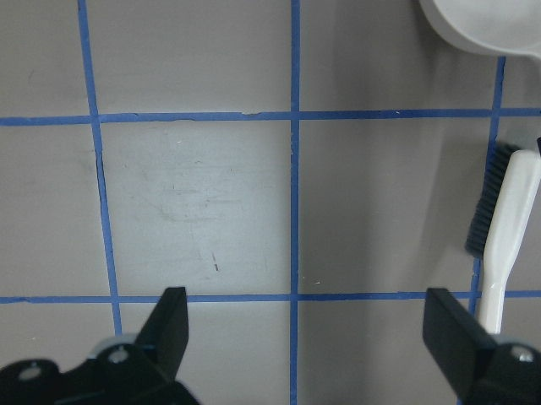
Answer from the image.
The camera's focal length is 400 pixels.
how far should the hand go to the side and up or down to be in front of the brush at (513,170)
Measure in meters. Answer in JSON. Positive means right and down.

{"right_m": 0.239, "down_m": -0.015}

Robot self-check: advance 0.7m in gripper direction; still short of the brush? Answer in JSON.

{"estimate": false}

